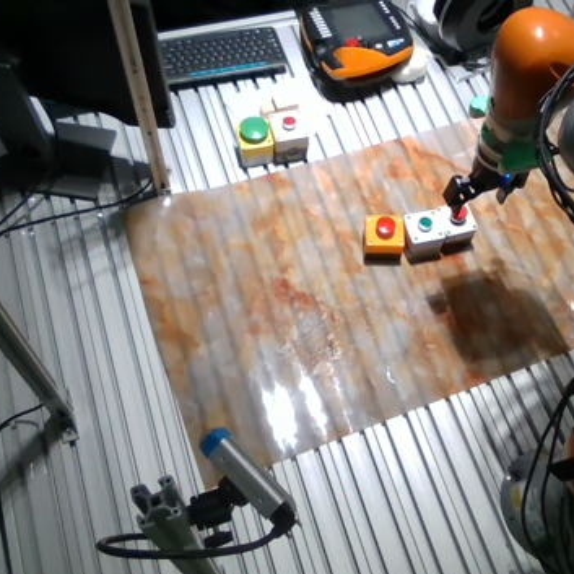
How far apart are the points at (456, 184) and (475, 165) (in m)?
0.05
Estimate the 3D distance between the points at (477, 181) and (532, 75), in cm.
29.0
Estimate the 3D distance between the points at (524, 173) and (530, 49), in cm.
33.9
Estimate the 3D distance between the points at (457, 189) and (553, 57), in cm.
32.8
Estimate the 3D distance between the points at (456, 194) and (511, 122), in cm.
20.4
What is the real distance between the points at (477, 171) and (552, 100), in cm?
23.9
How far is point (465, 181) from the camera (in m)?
1.24
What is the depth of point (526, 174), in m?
1.27
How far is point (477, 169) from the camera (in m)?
1.22
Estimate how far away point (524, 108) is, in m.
1.03
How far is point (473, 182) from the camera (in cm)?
124.1
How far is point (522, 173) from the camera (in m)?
1.27
